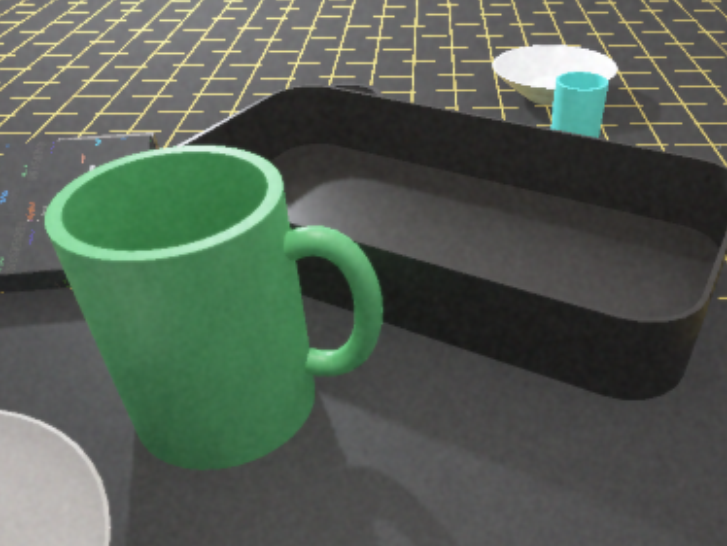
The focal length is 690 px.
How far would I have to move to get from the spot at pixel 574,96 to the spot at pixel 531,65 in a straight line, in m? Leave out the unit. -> 0.136
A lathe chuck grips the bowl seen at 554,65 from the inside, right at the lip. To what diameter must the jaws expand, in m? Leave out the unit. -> 0.088
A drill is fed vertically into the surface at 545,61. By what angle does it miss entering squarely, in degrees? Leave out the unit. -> 41
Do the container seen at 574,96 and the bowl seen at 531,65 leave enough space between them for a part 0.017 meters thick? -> Yes.
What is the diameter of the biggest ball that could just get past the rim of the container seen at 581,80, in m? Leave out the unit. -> 0.029
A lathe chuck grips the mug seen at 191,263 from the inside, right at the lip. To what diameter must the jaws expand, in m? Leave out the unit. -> 0.065
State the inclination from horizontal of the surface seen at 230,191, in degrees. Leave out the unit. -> 90
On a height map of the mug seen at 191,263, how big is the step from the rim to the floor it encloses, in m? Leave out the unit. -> 0.089
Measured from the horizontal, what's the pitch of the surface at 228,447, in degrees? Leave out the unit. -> 89
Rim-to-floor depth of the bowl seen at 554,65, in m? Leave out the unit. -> 0.017
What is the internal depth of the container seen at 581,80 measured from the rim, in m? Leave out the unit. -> 0.039
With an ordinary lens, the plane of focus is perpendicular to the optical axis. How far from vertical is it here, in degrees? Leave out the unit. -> 35
